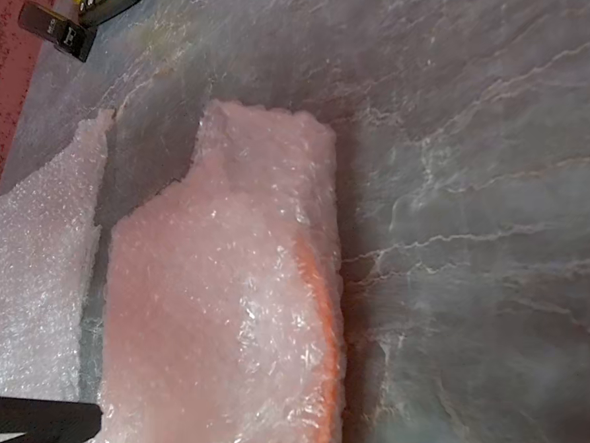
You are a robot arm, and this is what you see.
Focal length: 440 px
From where the camera stands, is pixel (34, 120) or pixel (187, 322) closer?
Answer: Pixel (187, 322)
Figure out the depth difference between pixel (122, 196) and the closer pixel (511, 416)
Answer: Approx. 22.4 cm
Say which is nearer to the lens: pixel (203, 239) or pixel (245, 397).
Answer: Pixel (245, 397)
Let me know the depth of pixel (231, 200).
Answer: Approx. 18.5 cm
How much distance lies between pixel (34, 120) and pixel (187, 322), point to point?
Answer: Approx. 47.8 cm
Estimate the distance that separates pixel (203, 239) and pixel (245, 397).
Answer: Approx. 6.4 cm
